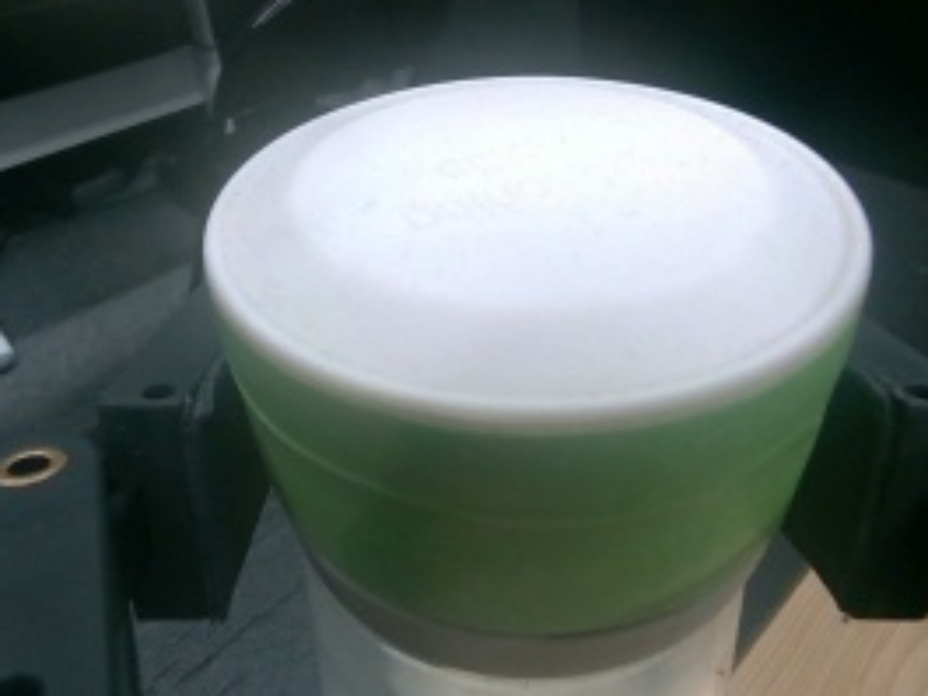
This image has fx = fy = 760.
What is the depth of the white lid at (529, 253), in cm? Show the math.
True span ≈ 6.2 cm
Opposite edges: (208, 253), (870, 253)
Apparent span = 870 - 208 = 662 px
Depth = focal length × true span / apparent span = 760 × 6.2 / 662 = 7.1 cm
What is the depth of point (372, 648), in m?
0.082
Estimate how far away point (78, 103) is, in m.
1.776
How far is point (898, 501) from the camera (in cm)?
7.8
